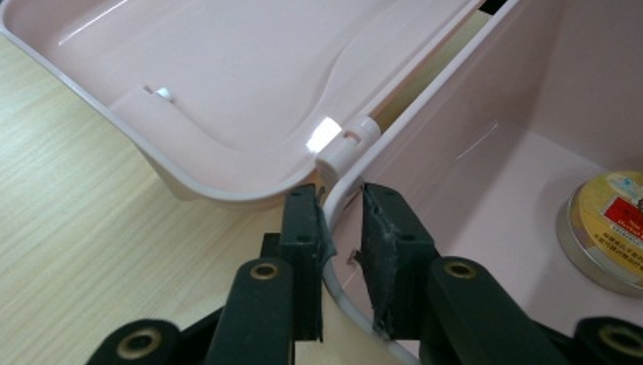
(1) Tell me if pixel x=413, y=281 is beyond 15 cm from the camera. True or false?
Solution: False.
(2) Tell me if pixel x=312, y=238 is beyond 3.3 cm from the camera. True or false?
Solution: True.
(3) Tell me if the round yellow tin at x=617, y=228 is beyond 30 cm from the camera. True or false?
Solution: False.
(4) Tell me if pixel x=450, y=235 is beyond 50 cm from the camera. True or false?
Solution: False.
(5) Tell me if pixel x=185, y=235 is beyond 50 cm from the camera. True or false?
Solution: False.
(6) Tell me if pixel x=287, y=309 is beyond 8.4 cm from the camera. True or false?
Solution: False.
